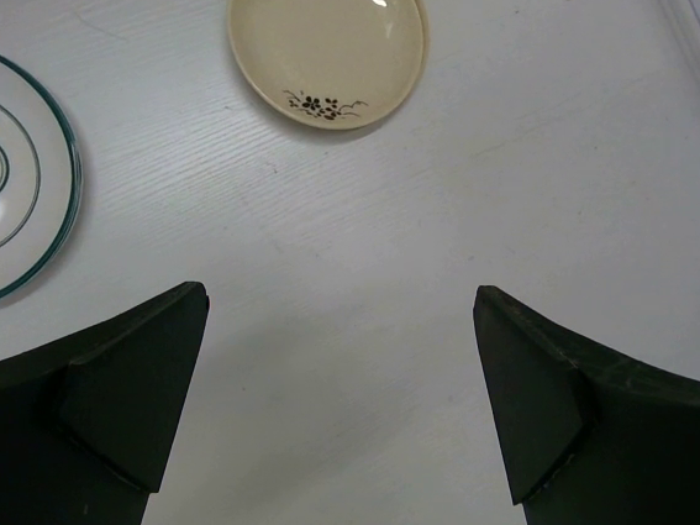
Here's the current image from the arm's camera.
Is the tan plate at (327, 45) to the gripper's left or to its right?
left
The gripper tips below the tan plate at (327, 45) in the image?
yes
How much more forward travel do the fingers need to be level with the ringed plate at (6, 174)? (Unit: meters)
0.158 m
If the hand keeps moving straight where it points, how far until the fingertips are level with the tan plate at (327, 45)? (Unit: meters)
0.278 m
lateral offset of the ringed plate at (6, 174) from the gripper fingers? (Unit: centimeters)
left by 23.3 cm
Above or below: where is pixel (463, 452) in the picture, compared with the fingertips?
below
